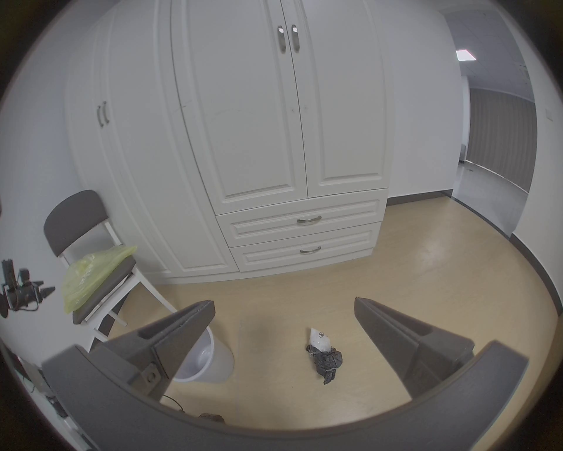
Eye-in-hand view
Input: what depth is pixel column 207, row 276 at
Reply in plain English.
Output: It's roughly 83.7 cm from the lens.
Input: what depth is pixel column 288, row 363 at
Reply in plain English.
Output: It's roughly 47.1 cm from the lens.
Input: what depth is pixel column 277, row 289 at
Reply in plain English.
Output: It's roughly 78.6 cm from the lens.
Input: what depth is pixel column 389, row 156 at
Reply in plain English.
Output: It's roughly 52.8 cm from the lens.
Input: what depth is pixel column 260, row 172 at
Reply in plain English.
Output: It's roughly 54.1 cm from the lens.
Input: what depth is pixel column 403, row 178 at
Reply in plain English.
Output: It's roughly 117.0 cm from the lens.
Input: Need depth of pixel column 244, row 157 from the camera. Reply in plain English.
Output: It's about 50.5 cm away.
